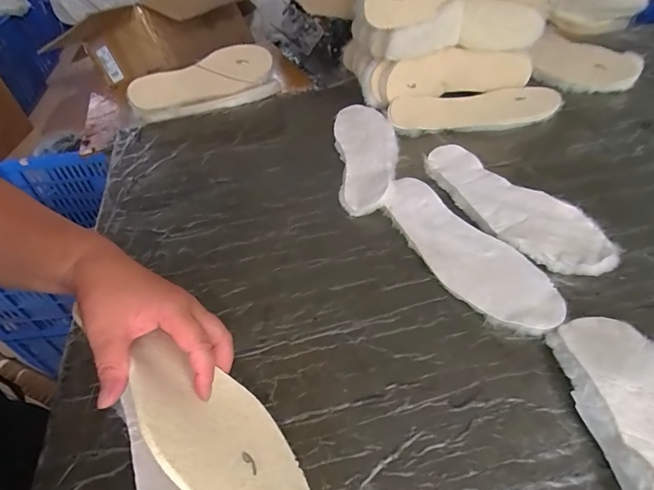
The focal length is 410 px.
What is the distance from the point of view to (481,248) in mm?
473

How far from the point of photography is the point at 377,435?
0.35 metres

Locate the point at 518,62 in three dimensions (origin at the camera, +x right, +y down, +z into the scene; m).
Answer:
(0.330, -0.315, 0.706)

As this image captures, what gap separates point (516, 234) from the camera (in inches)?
18.56

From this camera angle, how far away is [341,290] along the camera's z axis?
1.522ft

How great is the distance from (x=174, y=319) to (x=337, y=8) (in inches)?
27.97

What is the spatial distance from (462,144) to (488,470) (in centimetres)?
46.3

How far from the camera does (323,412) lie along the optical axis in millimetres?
363

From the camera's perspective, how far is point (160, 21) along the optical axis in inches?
44.91

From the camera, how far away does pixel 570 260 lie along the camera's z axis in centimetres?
44.0

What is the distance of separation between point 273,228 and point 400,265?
17.9 cm

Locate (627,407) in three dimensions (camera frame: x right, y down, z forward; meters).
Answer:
(0.237, 0.128, 0.321)

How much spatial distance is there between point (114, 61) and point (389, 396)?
1.35 metres

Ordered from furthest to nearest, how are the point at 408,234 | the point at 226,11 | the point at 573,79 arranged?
1. the point at 226,11
2. the point at 573,79
3. the point at 408,234

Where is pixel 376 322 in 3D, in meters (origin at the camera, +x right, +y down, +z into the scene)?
(0.052, 0.082, 0.429)

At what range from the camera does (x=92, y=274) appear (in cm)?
30.8

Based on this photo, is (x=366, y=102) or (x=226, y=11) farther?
(x=226, y=11)

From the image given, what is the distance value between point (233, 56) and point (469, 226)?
0.58 m

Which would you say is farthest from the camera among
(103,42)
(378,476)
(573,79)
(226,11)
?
(226,11)

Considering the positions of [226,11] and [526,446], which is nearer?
[526,446]

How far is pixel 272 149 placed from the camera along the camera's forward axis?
69.5 cm

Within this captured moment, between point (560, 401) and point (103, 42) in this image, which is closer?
point (560, 401)

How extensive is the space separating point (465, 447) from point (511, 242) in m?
0.24
